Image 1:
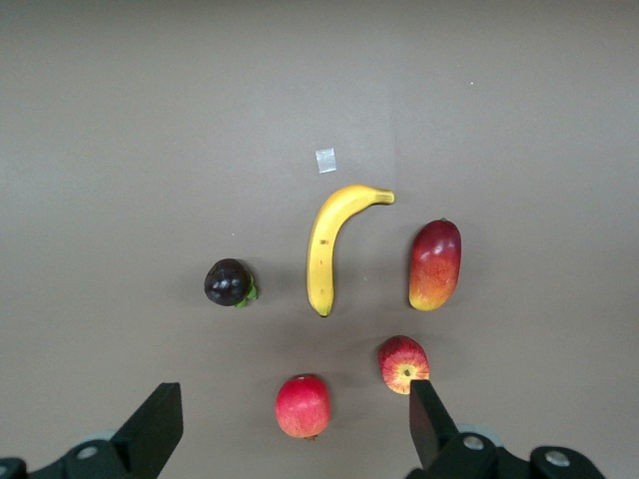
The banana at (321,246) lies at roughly 0.494 m from the camera.
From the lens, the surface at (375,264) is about 0.534 m away.
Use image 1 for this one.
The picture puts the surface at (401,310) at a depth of 0.541 m.
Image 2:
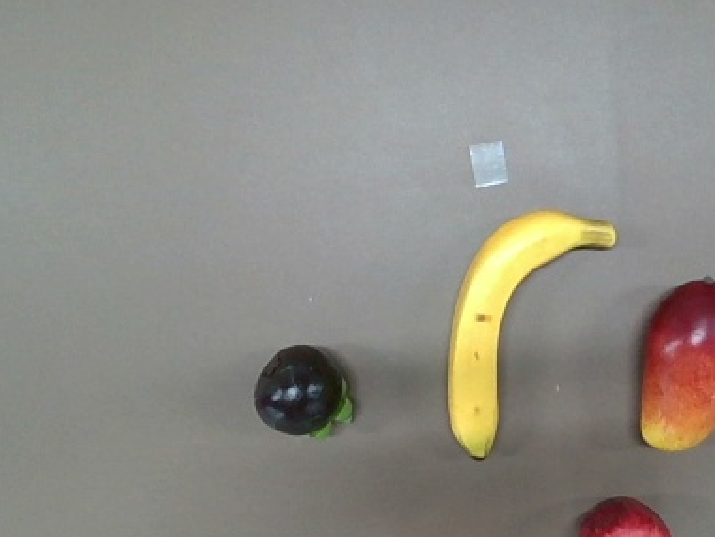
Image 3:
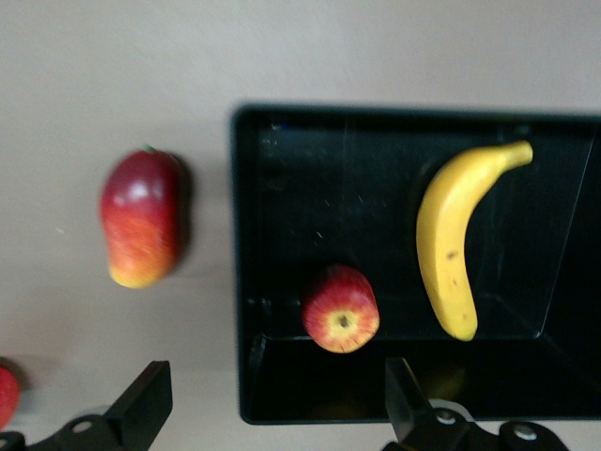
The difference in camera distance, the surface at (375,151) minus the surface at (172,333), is -0.051 m.
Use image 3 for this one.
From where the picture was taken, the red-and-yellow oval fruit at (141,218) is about 0.273 m away.
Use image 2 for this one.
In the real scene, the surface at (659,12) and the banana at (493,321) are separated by 0.243 m, point to point.
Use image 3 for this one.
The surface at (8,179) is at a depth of 0.313 m.
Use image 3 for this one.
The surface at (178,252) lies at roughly 0.310 m from the camera.
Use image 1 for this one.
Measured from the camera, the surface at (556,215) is 0.516 m away.
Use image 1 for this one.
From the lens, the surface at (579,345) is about 0.539 m away.
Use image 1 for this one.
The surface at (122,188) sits 0.530 m from the camera.
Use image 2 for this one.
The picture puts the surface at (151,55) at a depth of 0.551 m.
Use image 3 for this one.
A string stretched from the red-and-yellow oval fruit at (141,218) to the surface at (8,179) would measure 0.144 m.
